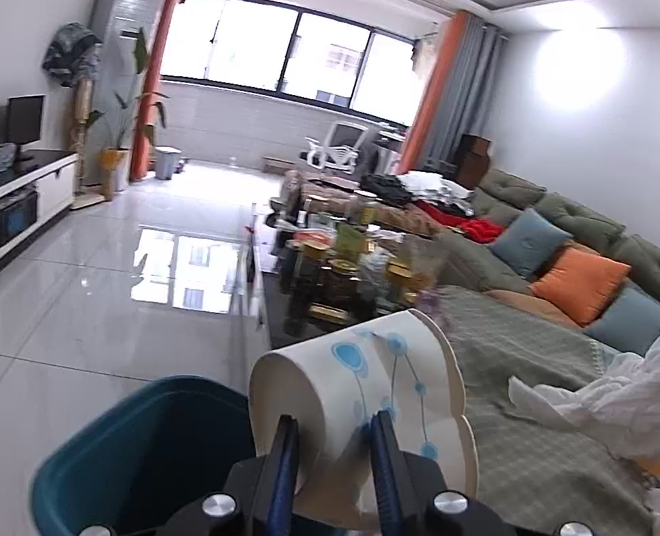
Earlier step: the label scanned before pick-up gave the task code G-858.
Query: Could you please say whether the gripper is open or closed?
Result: Partly open, around a paper cup
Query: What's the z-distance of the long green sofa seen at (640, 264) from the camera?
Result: 1.64 m
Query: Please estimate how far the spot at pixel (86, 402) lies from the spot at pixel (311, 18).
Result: 4.75 m
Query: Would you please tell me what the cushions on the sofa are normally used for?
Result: They are normally used to make sitting or leaning on the sofa more comfortable.
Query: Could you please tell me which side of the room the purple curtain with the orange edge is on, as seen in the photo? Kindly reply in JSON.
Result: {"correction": "The curtain with the orange edge is grey, not purple.", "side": "right"}
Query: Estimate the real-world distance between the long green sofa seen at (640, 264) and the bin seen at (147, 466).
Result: 2.17 m
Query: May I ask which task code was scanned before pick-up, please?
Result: G-858
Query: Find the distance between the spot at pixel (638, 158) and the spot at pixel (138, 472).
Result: 2.77 m
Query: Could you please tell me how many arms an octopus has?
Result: An octopus has eight arms.
